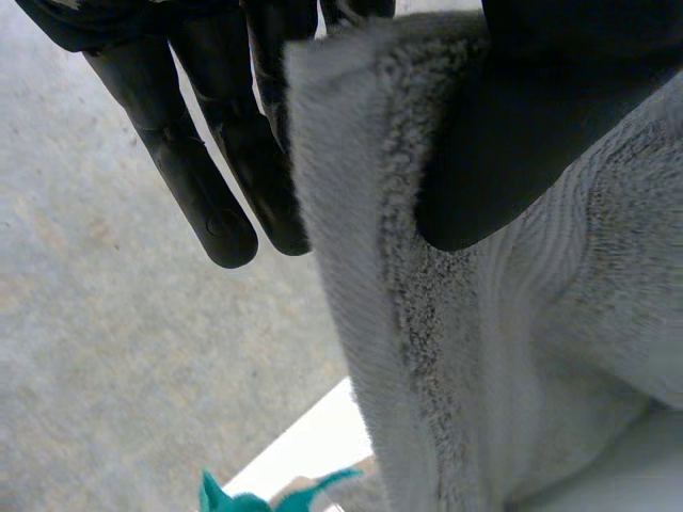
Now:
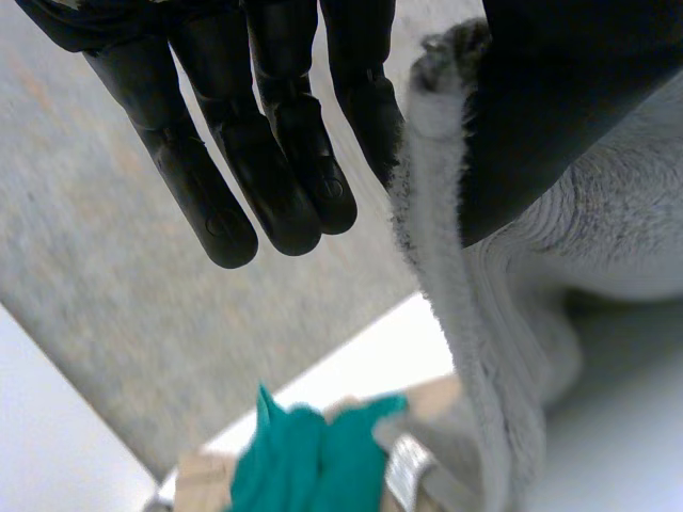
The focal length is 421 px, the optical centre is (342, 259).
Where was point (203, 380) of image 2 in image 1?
[144, 475]
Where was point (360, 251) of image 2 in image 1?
[313, 310]
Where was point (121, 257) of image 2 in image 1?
[42, 341]
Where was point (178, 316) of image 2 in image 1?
[112, 402]
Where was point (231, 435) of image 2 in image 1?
out of view
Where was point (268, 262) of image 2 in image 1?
[212, 332]
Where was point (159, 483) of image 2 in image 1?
out of view
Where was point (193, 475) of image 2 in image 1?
out of view
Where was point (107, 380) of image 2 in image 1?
[23, 490]
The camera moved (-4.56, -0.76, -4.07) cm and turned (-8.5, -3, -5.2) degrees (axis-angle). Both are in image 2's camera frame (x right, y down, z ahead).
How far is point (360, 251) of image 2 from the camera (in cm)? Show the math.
Same point in image 1: (313, 310)
Lens distortion: small
With the camera's turn undone = (313, 310) rotated by (8.5, 3, 5.2) degrees = (334, 246)
Shift in x = 334 − 360 = -26 px
Pixels from centre = 334 − 342 = -8 px
Depth = (focal length × move right − pixels from centre × move ahead) ÷ shift = (421 × (-4.56) − (-8) × (-4.07)) ÷ (-26) = (-1919.76 − 32.56) ÷ (-26) = -1952.32 ÷ (-26) = 75.1 cm
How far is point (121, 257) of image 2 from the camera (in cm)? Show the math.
Same point in image 1: (42, 341)
Lens distortion: small
With the camera's turn undone = (42, 341) rotated by (8.5, 3, 5.2) degrees = (74, 251)
Shift in x = 74 − 121 = -47 px
Pixels from centre = 74 − 342 = -268 px
Depth = (focal length × move right − pixels from centre × move ahead) ÷ shift = (421 × (-4.56) − (-268) × (-4.07)) ÷ (-47) = (-1919.76 − 1090.76) ÷ (-47) = -3010.52 ÷ (-47) = 64.1 cm
